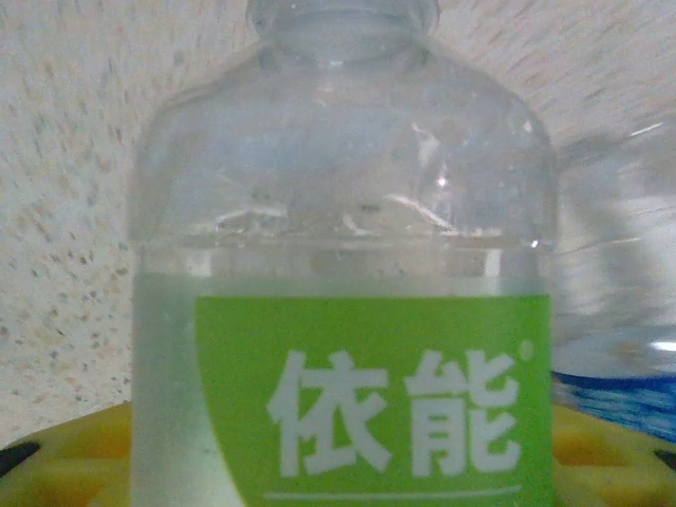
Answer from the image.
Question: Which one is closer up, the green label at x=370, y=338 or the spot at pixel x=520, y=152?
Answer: the green label at x=370, y=338

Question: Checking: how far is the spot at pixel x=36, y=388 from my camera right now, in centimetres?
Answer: roughly 14.1 cm

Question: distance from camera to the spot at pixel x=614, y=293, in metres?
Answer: roughly 0.152 m

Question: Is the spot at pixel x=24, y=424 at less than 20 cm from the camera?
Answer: yes

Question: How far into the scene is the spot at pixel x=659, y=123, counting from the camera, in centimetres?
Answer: roughly 16.2 cm

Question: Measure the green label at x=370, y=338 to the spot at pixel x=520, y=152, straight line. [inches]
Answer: roughly 5.2 in

